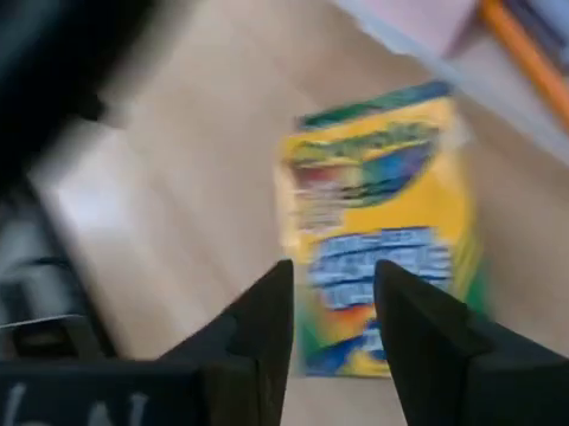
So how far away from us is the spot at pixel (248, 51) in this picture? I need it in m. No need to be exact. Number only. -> 0.22
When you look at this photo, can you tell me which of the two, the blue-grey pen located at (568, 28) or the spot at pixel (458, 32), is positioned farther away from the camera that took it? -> spot at pixel (458, 32)
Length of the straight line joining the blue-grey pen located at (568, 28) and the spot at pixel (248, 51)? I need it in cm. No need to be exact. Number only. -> 15
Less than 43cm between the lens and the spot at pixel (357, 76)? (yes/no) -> yes
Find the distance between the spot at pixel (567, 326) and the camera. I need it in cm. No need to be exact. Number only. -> 13
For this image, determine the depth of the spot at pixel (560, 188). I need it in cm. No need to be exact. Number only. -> 14
